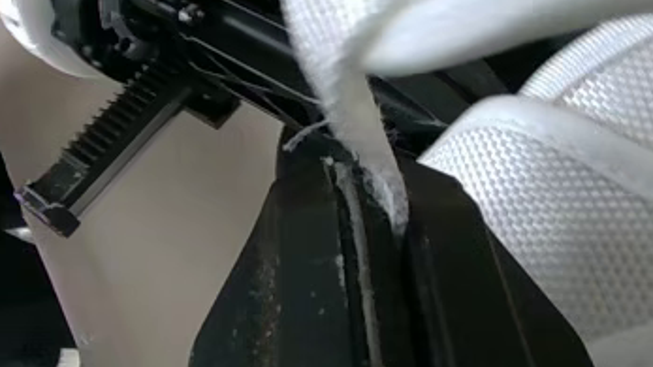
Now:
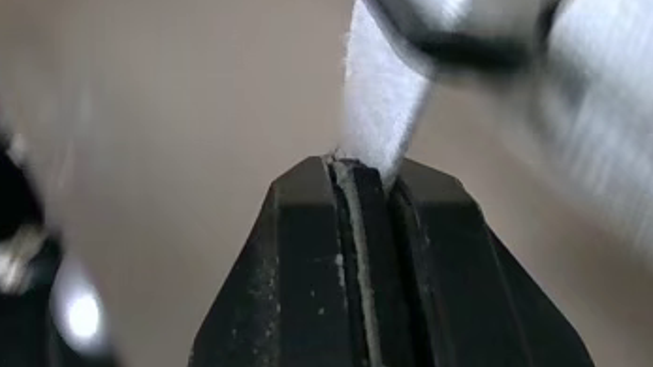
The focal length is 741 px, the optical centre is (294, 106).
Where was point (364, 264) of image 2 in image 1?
on the gripper
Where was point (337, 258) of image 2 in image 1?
on the gripper
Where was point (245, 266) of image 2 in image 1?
on the gripper
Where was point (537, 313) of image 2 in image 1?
on the gripper
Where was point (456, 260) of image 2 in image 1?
on the gripper
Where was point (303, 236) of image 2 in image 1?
on the gripper
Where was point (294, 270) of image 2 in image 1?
on the gripper
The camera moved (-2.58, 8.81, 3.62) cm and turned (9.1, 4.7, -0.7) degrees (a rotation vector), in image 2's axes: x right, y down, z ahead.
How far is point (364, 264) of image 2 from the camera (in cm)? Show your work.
Same point in image 1: it moves with the camera, so can't triangulate
Estimated depth ≈ 6.8 cm
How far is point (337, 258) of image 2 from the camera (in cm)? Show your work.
Same point in image 1: it moves with the camera, so can't triangulate
Estimated depth ≈ 6.7 cm
